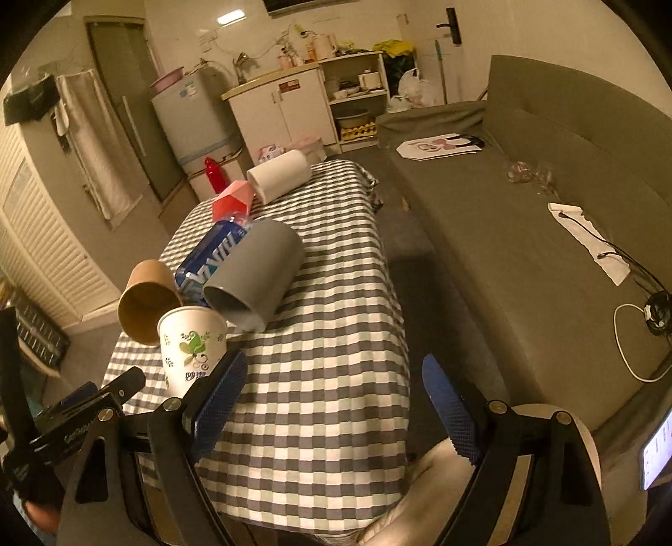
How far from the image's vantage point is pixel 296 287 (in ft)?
0.903

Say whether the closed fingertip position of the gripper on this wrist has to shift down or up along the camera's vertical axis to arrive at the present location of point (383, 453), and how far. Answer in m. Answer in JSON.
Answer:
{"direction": "down", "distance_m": 0.081}

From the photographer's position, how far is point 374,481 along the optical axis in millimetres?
134

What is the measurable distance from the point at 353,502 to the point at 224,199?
1.380ft

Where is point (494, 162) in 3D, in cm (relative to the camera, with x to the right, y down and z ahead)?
(60.1, -45.4, 77.1)

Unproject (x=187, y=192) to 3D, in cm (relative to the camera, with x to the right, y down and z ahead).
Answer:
(-123.8, -74.5, 180.7)

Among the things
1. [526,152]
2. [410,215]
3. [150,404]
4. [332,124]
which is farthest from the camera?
[332,124]

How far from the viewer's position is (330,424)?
17.2 cm

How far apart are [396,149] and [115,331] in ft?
5.976

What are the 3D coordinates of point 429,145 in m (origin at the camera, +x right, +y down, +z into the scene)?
(0.395, -0.578, 0.936)

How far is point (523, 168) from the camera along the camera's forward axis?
608mm

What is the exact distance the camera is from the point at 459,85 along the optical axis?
3.647 ft

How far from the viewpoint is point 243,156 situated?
1870 millimetres

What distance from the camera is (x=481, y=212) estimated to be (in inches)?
23.72

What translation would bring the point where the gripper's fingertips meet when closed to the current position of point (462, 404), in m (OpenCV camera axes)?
(0.042, 0.005, -0.056)

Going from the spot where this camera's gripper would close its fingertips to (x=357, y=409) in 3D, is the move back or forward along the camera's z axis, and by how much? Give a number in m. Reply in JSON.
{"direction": "forward", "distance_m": 0.045}

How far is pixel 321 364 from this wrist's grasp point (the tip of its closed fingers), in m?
0.086

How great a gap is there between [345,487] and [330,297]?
17.3cm

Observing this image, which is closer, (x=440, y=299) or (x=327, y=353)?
(x=327, y=353)

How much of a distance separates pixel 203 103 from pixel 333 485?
7.002 ft

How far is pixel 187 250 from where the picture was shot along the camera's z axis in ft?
1.352

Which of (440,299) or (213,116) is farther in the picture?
(213,116)

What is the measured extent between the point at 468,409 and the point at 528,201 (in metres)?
0.791

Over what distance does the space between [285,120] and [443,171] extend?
1.455 meters

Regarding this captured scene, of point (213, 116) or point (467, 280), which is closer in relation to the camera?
point (467, 280)

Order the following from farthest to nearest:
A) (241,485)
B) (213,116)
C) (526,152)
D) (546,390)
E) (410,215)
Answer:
1. (213,116)
2. (410,215)
3. (526,152)
4. (546,390)
5. (241,485)

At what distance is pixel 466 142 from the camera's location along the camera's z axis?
0.901 metres
